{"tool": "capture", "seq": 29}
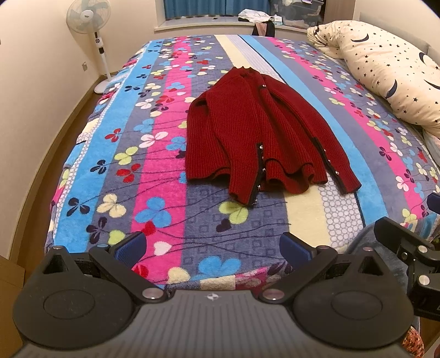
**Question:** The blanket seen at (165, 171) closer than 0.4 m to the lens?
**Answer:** no

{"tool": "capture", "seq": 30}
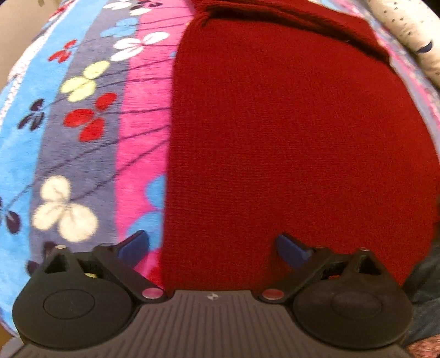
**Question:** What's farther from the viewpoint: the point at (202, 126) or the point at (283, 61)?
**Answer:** point at (283, 61)

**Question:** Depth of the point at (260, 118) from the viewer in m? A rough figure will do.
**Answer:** 0.2

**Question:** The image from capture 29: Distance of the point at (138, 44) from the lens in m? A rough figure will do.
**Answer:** 1.7

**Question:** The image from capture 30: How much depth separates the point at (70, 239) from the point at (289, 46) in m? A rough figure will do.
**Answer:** 0.1

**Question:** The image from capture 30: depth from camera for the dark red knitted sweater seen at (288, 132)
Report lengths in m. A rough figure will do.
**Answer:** 0.2

